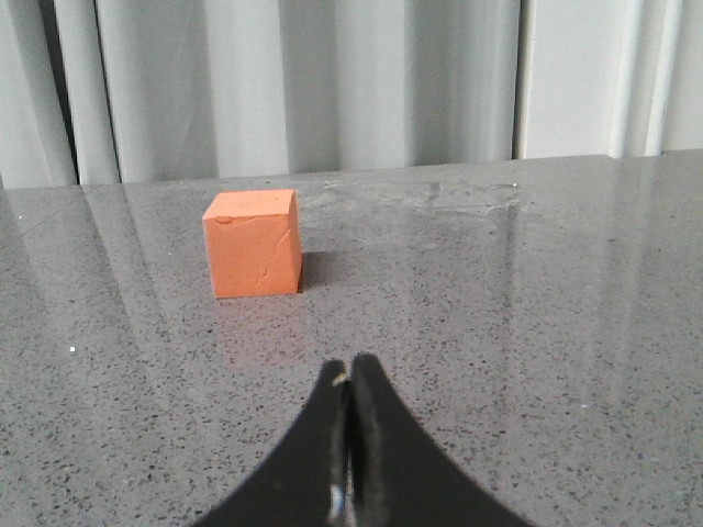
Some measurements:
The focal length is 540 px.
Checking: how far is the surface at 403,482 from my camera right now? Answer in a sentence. The range from the camera to the surface at 403,482 is 6.9 centimetres.
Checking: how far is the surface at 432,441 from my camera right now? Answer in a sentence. The estimated depth of the surface at 432,441 from the camera is 8.1 centimetres.
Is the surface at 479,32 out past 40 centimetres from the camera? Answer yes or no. yes
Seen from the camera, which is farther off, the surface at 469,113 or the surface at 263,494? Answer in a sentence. Between the surface at 469,113 and the surface at 263,494, the more distant from the lens is the surface at 469,113.
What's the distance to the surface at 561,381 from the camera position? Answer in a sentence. The surface at 561,381 appears at a camera distance of 27.9 centimetres.
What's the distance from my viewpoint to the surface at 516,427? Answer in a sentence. In camera coordinates, the surface at 516,427 has a depth of 24.8 centimetres.
